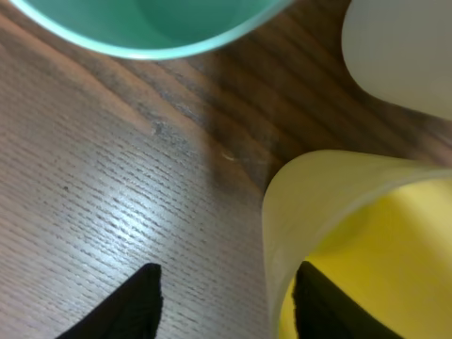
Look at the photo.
Work out where to send the fingers, relative to themselves, to reach the pale cream cup seen at 426,56. Measure in m.

Right: 0.051 metres, up: 0.064 metres, forward: 0.008 metres

Along the gripper's forward direction, how far do the fingertips have left to the yellow plastic cup seen at 388,254, in m?

0.032 metres

Which side of the fingers is the yellow plastic cup seen at 388,254 on, and how far over, in m?

Right: 0.073 metres

